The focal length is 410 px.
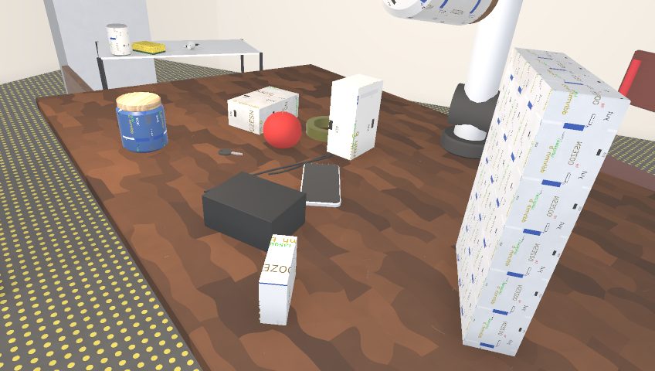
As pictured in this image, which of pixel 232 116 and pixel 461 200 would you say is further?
pixel 232 116

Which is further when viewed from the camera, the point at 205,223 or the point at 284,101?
the point at 284,101

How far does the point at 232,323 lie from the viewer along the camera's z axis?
1.529 ft

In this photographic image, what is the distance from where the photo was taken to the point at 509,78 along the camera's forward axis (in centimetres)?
46.8

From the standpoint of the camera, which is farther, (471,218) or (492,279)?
(471,218)

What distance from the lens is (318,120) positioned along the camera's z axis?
99.2cm

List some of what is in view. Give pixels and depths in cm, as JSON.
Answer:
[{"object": "jar", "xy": [141, 122], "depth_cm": 78.2}, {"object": "box", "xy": [259, 107], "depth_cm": 91.7}]

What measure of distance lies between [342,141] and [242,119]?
0.845 feet

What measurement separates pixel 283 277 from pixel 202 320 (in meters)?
0.112

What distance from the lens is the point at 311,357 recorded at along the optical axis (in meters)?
0.435

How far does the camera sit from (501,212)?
0.399 m

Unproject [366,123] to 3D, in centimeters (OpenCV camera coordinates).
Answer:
(8.2, -13.1, 85.6)

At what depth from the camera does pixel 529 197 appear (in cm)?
36.2

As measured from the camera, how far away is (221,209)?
586 mm

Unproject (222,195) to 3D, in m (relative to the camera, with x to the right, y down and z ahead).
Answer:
(-0.154, 0.015, 0.596)

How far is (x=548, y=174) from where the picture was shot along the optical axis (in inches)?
13.73

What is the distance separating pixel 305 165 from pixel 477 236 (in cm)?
40.2

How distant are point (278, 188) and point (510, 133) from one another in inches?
13.45
